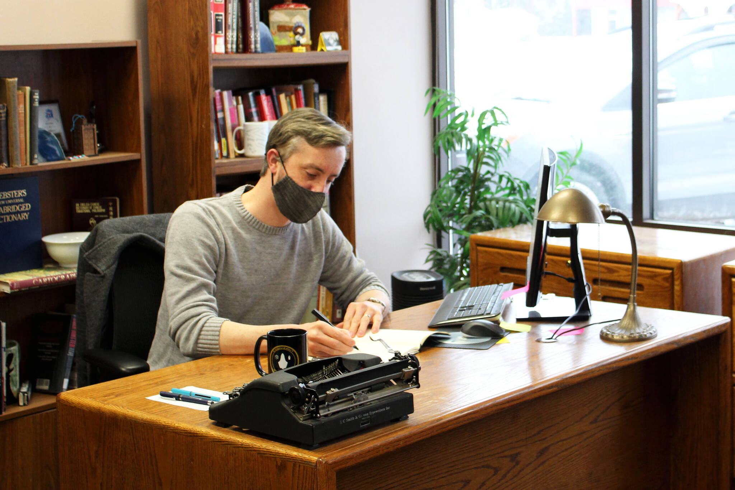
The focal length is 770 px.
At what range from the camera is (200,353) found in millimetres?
1811

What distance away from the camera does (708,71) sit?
3.22 meters

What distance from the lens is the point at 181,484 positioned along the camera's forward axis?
1.34 m

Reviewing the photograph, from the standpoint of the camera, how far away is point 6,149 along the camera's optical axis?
7.95ft

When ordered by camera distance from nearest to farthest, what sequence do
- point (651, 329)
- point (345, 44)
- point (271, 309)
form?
point (651, 329)
point (271, 309)
point (345, 44)

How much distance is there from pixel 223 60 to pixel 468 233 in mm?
1442

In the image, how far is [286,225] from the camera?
2137 mm

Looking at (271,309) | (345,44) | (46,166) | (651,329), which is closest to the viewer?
(651,329)

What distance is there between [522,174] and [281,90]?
56.6 inches

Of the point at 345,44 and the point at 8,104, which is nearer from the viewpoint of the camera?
the point at 8,104

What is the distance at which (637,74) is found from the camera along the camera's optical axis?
11.1ft

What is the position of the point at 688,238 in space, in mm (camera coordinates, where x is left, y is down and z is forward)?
(-1218, -26, 2926)

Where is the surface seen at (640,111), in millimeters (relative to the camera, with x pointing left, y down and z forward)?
(-1200, -586, 3383)

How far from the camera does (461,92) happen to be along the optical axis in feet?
13.8

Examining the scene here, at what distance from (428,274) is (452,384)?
2.15 m

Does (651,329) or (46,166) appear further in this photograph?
(46,166)

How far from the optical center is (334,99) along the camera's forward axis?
3328mm

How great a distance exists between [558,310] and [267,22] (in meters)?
1.87

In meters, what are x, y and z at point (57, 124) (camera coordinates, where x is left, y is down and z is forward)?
(1.10, -0.43, 2.74)

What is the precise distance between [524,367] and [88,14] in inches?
84.6

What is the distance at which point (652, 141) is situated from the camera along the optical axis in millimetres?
3422

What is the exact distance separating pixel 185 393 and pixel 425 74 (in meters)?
3.04
